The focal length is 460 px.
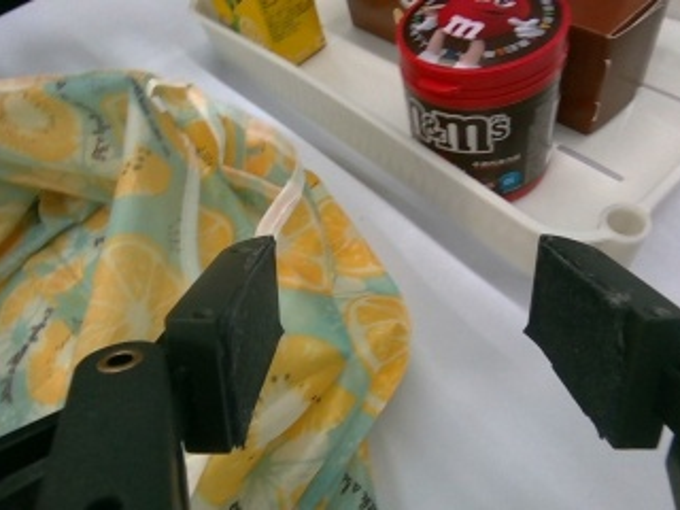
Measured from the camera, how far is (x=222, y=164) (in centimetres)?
22.1

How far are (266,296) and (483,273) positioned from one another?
0.128 metres

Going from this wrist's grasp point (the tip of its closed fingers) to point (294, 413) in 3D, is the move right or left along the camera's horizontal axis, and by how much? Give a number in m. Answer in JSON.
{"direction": "left", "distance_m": 0.030}

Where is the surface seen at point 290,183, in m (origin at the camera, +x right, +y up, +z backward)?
(-0.017, 0.025, -0.162)

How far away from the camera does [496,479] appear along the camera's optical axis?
15.1 cm

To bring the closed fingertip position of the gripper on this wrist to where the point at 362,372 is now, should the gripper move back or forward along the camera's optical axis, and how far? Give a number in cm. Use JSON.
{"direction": "forward", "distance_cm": 2.4}

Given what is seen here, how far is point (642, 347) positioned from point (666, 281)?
0.138 m

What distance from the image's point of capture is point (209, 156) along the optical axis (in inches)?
9.75

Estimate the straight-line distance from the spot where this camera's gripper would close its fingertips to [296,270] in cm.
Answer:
4.9

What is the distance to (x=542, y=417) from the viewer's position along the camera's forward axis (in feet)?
0.516

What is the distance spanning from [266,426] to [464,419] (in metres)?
0.079

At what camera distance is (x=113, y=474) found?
0.167 ft

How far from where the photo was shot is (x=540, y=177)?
0.209 meters

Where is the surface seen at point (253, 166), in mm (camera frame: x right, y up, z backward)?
(-38, 40, -214)

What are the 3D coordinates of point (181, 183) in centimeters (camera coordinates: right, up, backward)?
(-6.0, 2.7, -18.2)

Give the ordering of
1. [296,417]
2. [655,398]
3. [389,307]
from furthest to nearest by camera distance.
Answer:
1. [389,307]
2. [296,417]
3. [655,398]

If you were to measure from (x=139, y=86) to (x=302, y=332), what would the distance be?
0.380 ft

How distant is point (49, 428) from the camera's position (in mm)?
66

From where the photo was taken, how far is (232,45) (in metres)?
0.289

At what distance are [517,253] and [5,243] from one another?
0.878ft

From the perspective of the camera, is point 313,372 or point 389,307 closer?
point 313,372

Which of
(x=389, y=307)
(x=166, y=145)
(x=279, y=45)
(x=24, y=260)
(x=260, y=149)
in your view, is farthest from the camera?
(x=279, y=45)

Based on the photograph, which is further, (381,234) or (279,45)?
(279,45)

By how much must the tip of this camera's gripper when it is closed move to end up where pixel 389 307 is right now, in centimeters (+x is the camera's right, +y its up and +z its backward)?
(-0.2, -1.1, -4.1)

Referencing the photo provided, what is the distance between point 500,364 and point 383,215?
0.091m

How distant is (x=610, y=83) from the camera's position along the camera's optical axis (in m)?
0.198
